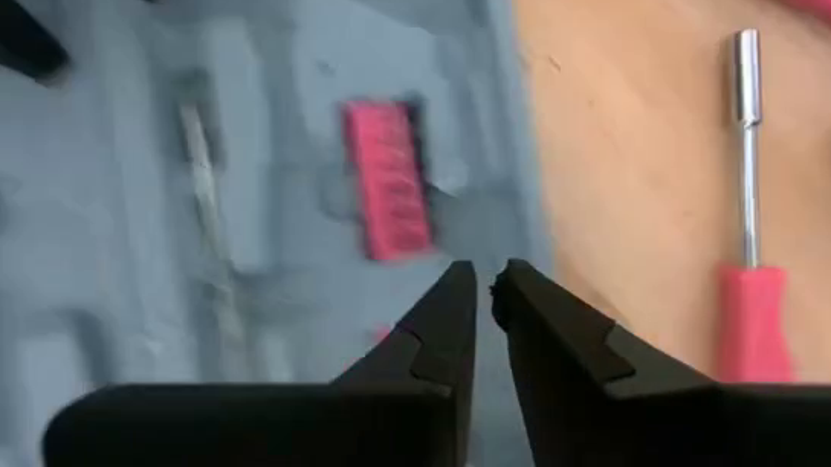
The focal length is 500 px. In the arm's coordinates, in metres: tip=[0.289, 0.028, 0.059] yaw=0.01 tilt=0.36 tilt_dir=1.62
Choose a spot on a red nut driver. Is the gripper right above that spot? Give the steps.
Red nut driver: at (744, 208)
Spot straight below the gripper: (474, 248)
Offset right in the picture ≈ 0.094 m
Offset up in the picture ≈ 0.014 m
Picture right, in the arm's axes = (cos(yaw), sin(yaw)) = (cos(0.01), sin(0.01)) = (1.000, 0.010)
Picture up, in the arm's axes = (-sin(yaw), cos(yaw)) = (-0.010, 1.000)
Move = offset right × picture right + offset up × picture up = 0.094 × (1.000, 0.010) + 0.014 × (-0.010, 1.000) = (0.094, 0.015) m
Target = tip + move = (0.289, 0.028) + (0.094, 0.015) = (0.383, 0.043) m
Length of the move = √(0.094² + 0.015²) = 0.095 m
Lined up (within 0.02 m)? 0.095 ≥ 0.02, so no
